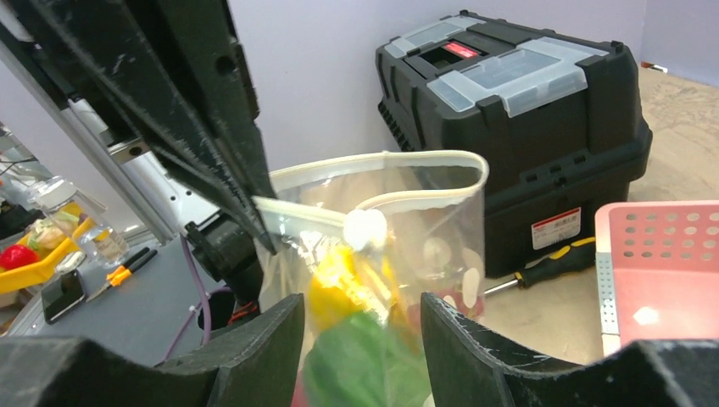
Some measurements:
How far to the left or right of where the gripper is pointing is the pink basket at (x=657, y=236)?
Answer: 279 millimetres to the right or so.
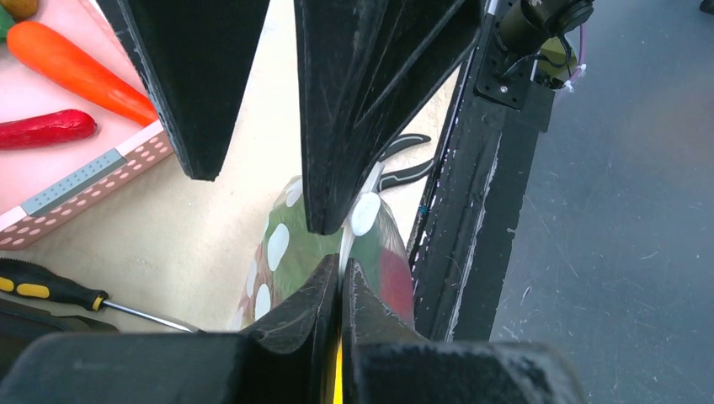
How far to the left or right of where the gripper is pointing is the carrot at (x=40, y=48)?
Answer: 300 millimetres to the left or so.
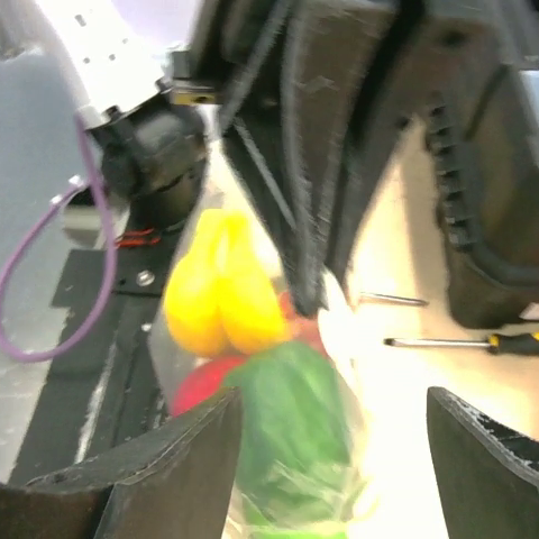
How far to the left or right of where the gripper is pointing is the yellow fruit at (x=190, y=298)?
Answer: 82 millimetres to the left or so.
